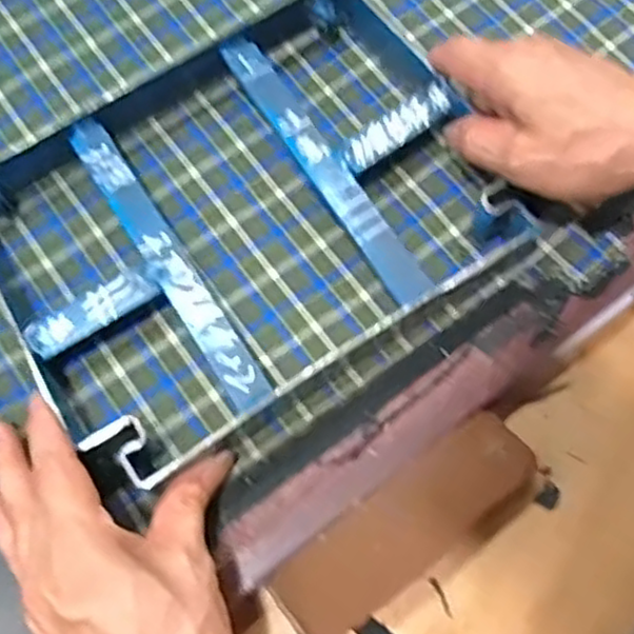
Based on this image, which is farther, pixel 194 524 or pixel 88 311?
pixel 88 311

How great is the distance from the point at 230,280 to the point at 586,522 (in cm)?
23.0

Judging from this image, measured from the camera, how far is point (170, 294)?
0.377 metres

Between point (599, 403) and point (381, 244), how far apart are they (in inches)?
6.20

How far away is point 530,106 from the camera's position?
35.2 cm

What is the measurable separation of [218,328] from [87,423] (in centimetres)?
8.4

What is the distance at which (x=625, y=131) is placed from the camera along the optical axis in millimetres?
339

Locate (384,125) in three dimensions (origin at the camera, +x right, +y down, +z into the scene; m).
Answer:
(0.037, -0.105, 0.407)

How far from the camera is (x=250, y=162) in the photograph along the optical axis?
0.430 meters

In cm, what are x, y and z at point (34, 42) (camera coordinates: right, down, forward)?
(-17.7, -17.2, 46.1)

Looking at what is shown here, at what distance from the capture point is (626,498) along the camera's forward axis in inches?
15.90

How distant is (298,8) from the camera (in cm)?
43.6

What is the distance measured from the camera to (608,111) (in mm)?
339

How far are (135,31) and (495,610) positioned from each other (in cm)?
39.7

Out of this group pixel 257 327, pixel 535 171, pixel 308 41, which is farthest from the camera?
pixel 308 41

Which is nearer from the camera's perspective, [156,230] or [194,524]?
[194,524]

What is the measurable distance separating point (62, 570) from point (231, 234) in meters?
0.196

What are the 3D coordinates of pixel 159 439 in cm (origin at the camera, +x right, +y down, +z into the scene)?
(-7.9, 6.2, 37.5)

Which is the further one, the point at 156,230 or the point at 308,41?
the point at 308,41

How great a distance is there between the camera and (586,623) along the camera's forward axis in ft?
1.254

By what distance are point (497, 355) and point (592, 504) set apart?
95 millimetres

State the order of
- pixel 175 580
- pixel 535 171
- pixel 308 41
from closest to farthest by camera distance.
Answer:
pixel 175 580, pixel 535 171, pixel 308 41

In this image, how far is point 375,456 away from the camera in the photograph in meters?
0.384
